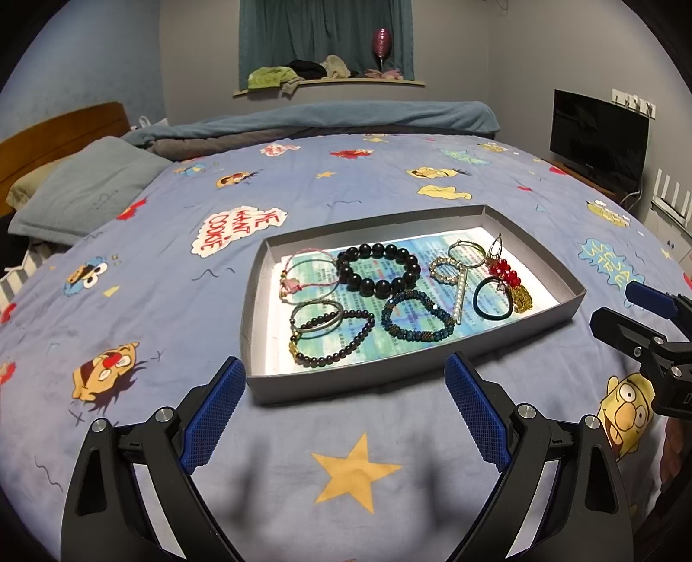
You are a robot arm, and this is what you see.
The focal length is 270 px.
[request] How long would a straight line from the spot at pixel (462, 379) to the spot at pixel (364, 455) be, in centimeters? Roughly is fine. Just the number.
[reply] 9
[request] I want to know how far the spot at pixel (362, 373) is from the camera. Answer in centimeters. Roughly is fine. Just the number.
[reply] 16
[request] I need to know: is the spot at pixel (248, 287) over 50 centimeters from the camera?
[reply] no
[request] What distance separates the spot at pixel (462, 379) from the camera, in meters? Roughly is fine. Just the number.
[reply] 0.09
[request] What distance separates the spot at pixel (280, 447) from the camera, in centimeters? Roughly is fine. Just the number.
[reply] 14
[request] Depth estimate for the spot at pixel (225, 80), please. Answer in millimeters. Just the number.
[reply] 1533
